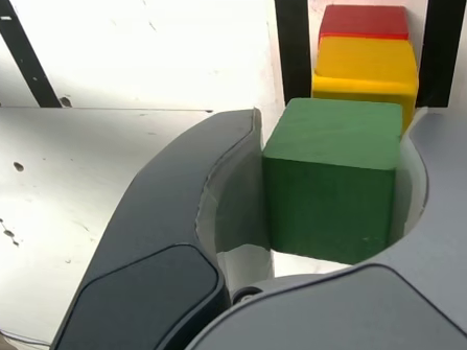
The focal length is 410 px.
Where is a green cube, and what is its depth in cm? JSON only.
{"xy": [334, 177], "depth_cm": 11.3}
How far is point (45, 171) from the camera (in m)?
0.354
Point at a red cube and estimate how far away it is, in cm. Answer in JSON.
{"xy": [363, 20], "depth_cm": 19.6}
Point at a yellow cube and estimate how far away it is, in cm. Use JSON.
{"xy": [366, 73], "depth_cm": 15.6}
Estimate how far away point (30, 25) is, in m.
0.264
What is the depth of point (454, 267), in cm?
6.1
